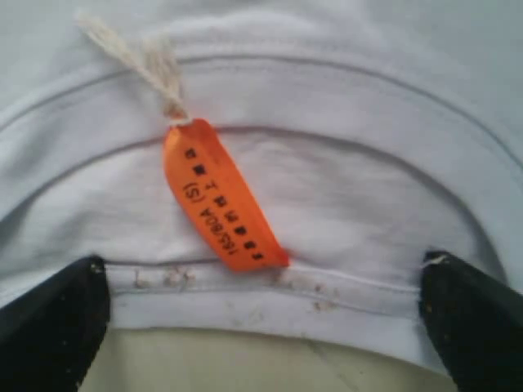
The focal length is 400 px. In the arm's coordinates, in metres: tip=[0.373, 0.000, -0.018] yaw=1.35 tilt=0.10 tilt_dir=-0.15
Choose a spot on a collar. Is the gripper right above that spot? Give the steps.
Collar: pixel (327, 307)
Spot straight below the gripper: (265, 282)
Gap right in the image ~ 0.019 m
Gap up in the image ~ -0.009 m
Image right, in the arm's axes = (cos(yaw), sin(yaw)) = (cos(1.35), sin(1.35)) = (0.219, 0.976)
Image up, in the arm's axes = (-sin(yaw), cos(yaw)) = (-0.976, 0.219)
Move = gap right * image right + gap up * image up = 0.019 * (0.219, 0.976) + (-0.009) * (-0.976, 0.219) = (0.013, 0.017) m
Goal = tip + move = (0.373, 0.000) + (0.013, 0.017) = (0.386, 0.017) m
Length of the move = sqrt(0.013**2 + 0.017**2) = 0.021 m
Lined up (within 0.02 m)? 0.021 >= 0.02, so no
